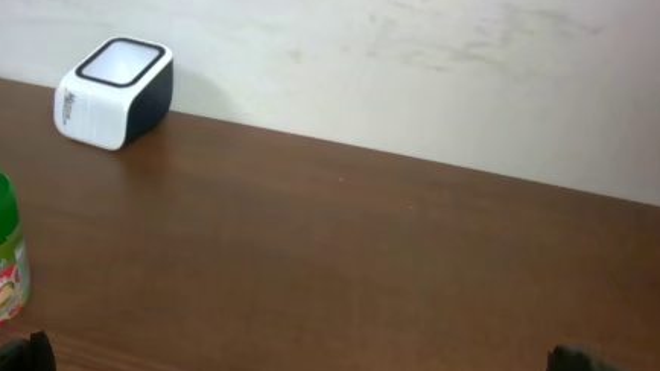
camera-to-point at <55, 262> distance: 347 millimeters
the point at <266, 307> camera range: 352 millimeters
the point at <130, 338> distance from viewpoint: 302 millimeters
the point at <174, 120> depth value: 607 millimeters
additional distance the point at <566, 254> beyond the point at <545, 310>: 85 millimeters
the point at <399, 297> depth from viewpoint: 393 millimeters
